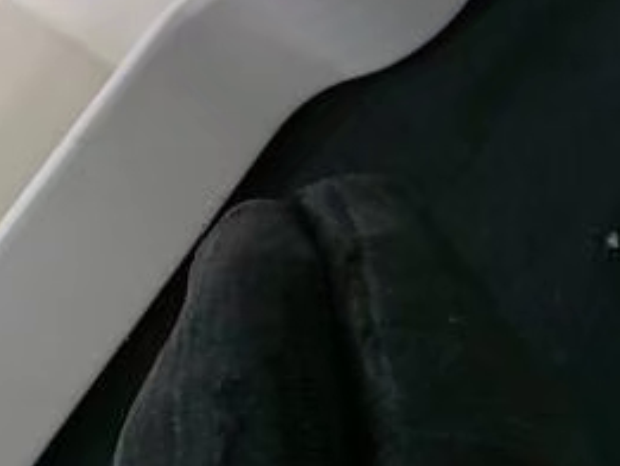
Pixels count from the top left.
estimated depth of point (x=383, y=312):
7.1 cm
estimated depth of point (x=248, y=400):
6.5 cm
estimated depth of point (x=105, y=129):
16.8 cm
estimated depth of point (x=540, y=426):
6.6 cm
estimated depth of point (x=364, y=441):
6.5 cm
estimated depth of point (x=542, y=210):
16.7 cm
